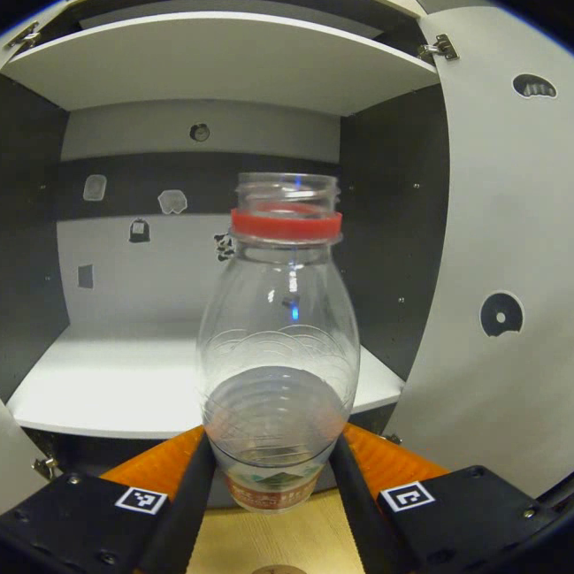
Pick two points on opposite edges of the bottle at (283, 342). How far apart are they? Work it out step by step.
Real size: about 5.4 cm
Endpoints: (197, 342), (358, 342)
Size in pixels = 358 - 197 = 161 px
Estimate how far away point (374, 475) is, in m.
0.081
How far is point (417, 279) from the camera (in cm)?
30.2
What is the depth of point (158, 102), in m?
0.343
